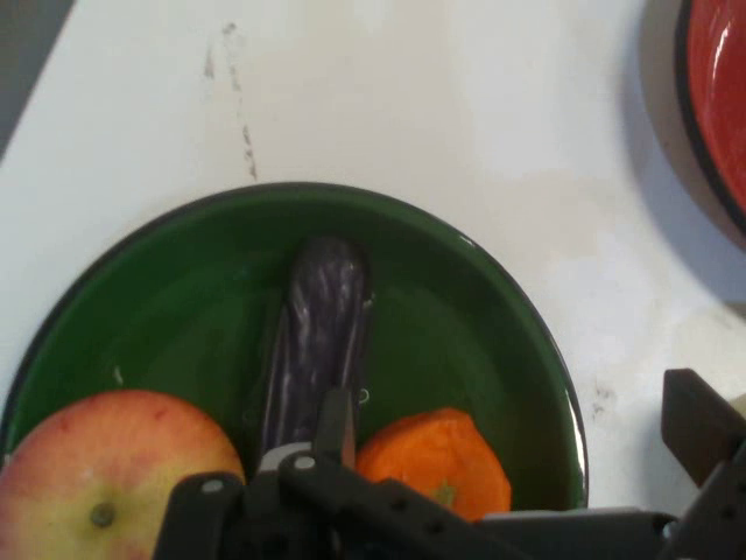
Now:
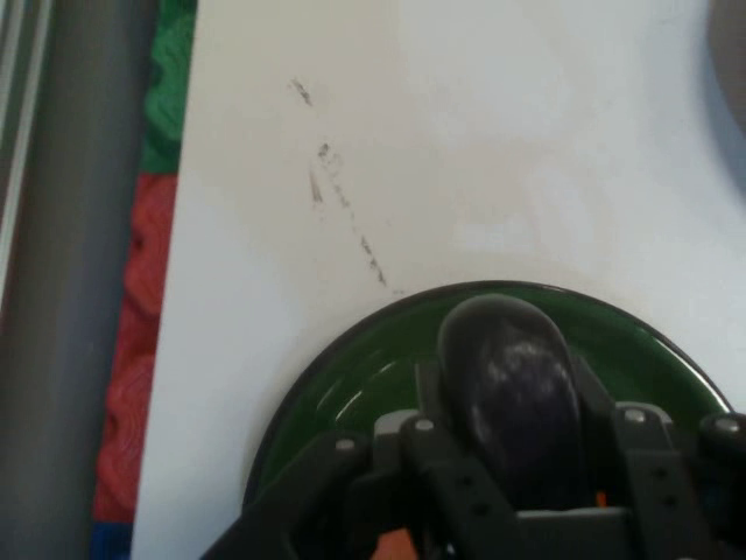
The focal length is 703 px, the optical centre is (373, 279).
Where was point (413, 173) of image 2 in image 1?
[315, 76]
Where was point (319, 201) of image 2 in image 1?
[210, 77]
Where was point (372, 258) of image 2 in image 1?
[249, 148]
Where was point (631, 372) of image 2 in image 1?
[474, 318]
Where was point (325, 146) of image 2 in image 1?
[232, 25]
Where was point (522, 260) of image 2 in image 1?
[401, 190]
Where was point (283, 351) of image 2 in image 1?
[126, 217]
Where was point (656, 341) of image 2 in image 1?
[505, 287]
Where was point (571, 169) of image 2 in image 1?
[474, 115]
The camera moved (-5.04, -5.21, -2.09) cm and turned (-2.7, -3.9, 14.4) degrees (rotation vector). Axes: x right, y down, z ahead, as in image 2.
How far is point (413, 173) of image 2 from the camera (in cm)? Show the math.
In image 1: (315, 76)
Lens distortion: small
Without the rotation = (315, 76) rotated by (2.7, 3.9, -14.4) degrees = (309, 56)
Parallax in y = 56 - 173 = -117 px
Pixels from centre = 56 - 279 = -223 px
Depth = (focal length * move down - pixels from centre * move ahead) / parallax = (703 * (-5.21) - (-223) * (-2.09)) / (-117) = (-3662.63 - 466.07) / (-117) = -4128.7 / (-117) = 35.3 cm
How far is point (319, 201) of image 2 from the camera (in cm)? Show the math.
In image 1: (210, 77)
Lens distortion: small
Without the rotation = (210, 77) rotated by (2.7, 3.9, -14.4) degrees = (209, 86)
Parallax in y = 86 - 201 = -115 px
Pixels from centre = 86 - 279 = -193 px
Depth = (focal length * move down - pixels from centre * move ahead) / parallax = (703 * (-5.21) - (-193) * (-2.09)) / (-115) = (-3662.63 - 403.37) / (-115) = -4066 / (-115) = 35.4 cm
